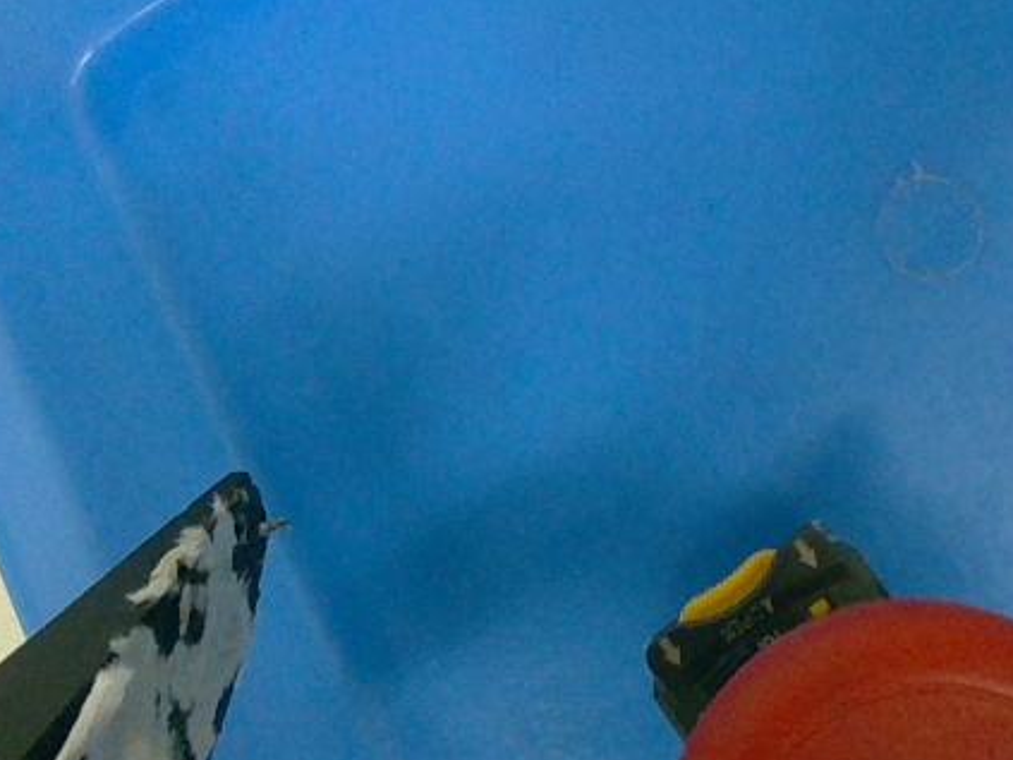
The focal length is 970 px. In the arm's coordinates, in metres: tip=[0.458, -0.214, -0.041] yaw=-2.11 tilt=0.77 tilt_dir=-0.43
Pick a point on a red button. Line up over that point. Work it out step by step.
Red button: at (935, 734)
Spot straight below the gripper: (684, 509)
Offset right in the picture ≈ 0.018 m
Offset up in the picture ≈ -0.016 m
Picture right, in the arm's axes = (cos(yaw), sin(yaw)) = (cos(-2.11), sin(-2.11)) = (-0.513, -0.858)
Picture up, in the arm's axes = (-sin(yaw), cos(yaw)) = (0.858, -0.513)
Move = offset right × picture right + offset up × picture up = 0.018 × (-0.513, -0.858) + (-0.016) × (0.858, -0.513) = (-0.023, -0.007) m
New position = tip + move = (0.458, -0.214) + (-0.023, -0.007) = (0.435, -0.221) m
Length of the move = √((-0.023)² + (-0.007)²) = 0.024 m
Lined up before moving (within 0.02 m)? 0.024 ≥ 0.02, so no
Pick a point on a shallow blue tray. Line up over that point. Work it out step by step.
Shallow blue tray: at (513, 166)
Spot straight below the gripper: (684, 509)
Offset right in the picture ≈ -0.024 m
Offset up in the picture ≈ 0.054 m
Picture right, in the arm's axes = (cos(yaw), sin(yaw)) = (cos(-2.11), sin(-2.11)) = (-0.513, -0.858)
Picture up, in the arm's axes = (-sin(yaw), cos(yaw)) = (0.858, -0.513)
Move = offset right × picture right + offset up × picture up = -0.024 × (-0.513, -0.858) + 0.054 × (0.858, -0.513) = (0.059, -0.007) m
New position = tip + move = (0.458, -0.214) + (0.059, -0.007) = (0.517, -0.221) m
Length of the move = √(0.059² + (-0.007)²) = 0.059 m
Lined up before moving (within 0.02 m)? 0.059 ≥ 0.02, so no
